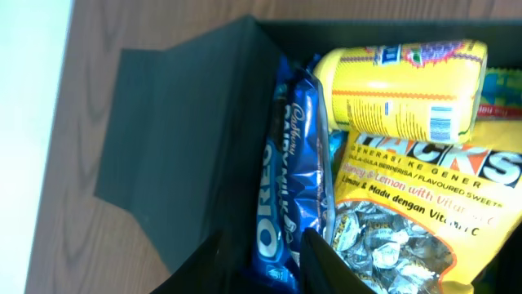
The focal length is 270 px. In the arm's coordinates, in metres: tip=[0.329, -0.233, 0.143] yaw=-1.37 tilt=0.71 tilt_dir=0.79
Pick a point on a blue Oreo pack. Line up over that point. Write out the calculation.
Blue Oreo pack: pixel (307, 189)
Going straight down, the gripper lands at: (318, 213)
Offset right in the picture ≈ -0.007 m
Offset up in the picture ≈ 0.016 m
Picture right, in the arm's axes = (cos(yaw), sin(yaw)) = (cos(-1.37), sin(-1.37)) = (0.199, -0.980)
Picture up, in the arm's axes = (-sin(yaw), cos(yaw)) = (0.980, 0.199)
Move = offset right × picture right + offset up × picture up = -0.007 × (0.199, -0.980) + 0.016 × (0.980, 0.199) = (0.014, 0.010) m
Goal = tip + move = (0.329, -0.233) + (0.014, 0.010) = (0.343, -0.223) m
Distance to move = √(0.014² + 0.010²) = 0.017 m
Lined up before moving (within 0.02 m)? 0.017 < 0.02, so yes
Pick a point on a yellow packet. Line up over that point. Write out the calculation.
Yellow packet: pixel (443, 188)
Going straight down, the gripper lands at: (318, 213)
Offset right in the picture ≈ 0.070 m
Offset up in the picture ≈ 0.018 m
Picture right, in the arm's axes = (cos(yaw), sin(yaw)) = (cos(-1.37), sin(-1.37)) = (0.199, -0.980)
Picture up, in the arm's axes = (-sin(yaw), cos(yaw)) = (0.980, 0.199)
Move = offset right × picture right + offset up × picture up = 0.070 × (0.199, -0.980) + 0.018 × (0.980, 0.199) = (0.032, -0.065) m
Goal = tip + move = (0.329, -0.233) + (0.032, -0.065) = (0.361, -0.298) m
Distance to move = √(0.032² + (-0.065)²) = 0.072 m
Lined up before moving (within 0.02 m)? 0.072 ≥ 0.02, so no
